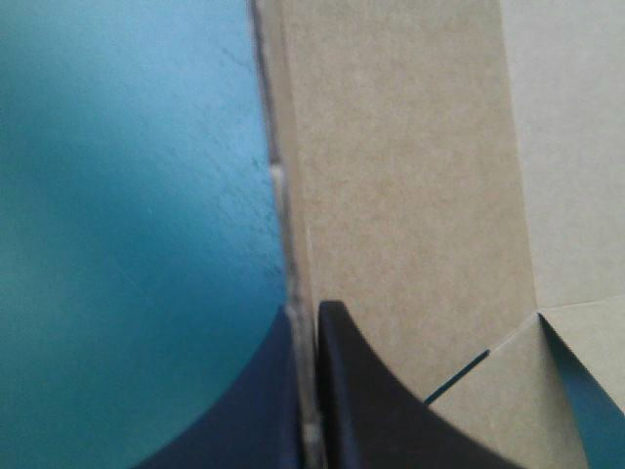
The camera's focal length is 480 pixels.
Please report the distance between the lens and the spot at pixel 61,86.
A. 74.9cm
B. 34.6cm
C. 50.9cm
B
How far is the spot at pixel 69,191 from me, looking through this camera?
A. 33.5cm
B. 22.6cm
A
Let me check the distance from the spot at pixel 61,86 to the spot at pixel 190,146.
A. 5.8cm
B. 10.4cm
B
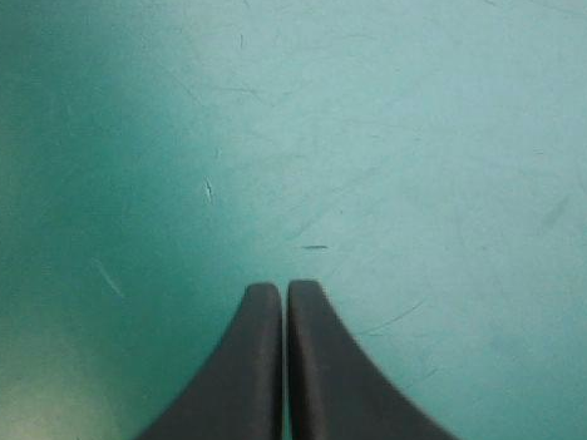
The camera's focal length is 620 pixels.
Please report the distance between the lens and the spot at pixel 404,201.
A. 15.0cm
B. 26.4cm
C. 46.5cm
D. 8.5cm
B
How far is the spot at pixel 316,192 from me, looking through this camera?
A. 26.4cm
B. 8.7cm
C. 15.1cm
A
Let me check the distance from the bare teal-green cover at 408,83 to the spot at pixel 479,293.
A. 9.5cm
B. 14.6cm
A
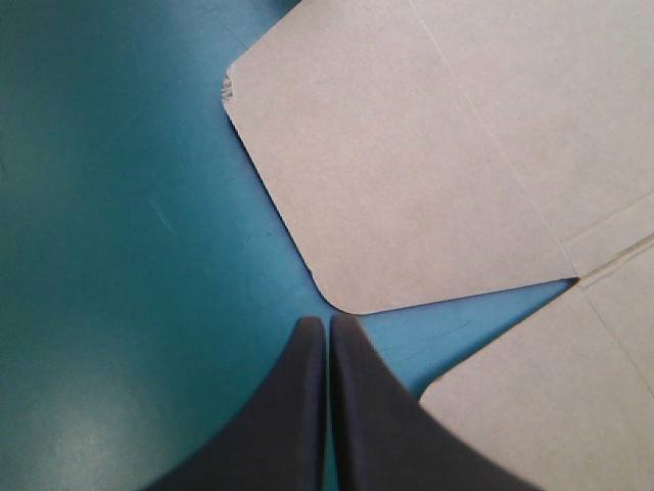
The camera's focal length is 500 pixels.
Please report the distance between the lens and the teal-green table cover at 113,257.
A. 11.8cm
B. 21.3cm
B
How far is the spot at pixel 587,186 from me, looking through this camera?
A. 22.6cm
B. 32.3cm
A
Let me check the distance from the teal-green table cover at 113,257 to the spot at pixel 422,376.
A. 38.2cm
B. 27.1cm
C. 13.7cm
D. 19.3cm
C
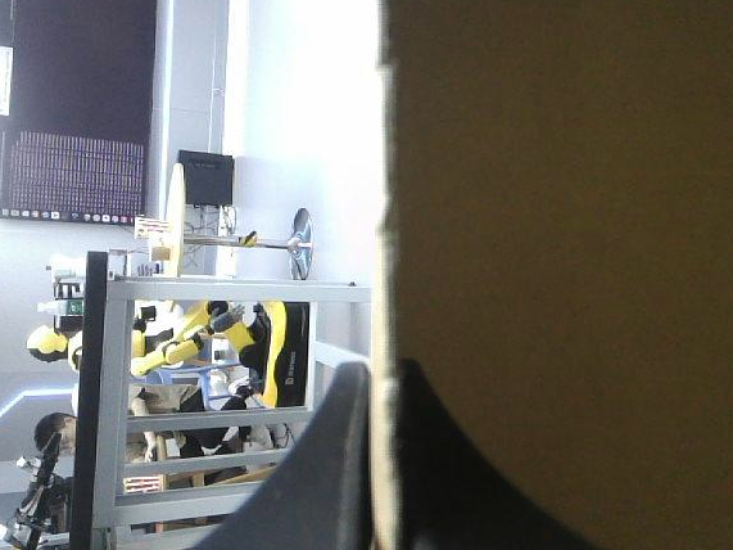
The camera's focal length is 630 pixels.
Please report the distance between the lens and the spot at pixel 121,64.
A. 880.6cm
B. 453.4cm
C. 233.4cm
B
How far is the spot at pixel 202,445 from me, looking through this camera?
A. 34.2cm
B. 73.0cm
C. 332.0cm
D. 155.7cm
C
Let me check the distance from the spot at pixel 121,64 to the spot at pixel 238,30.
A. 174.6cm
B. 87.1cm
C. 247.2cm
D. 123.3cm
B
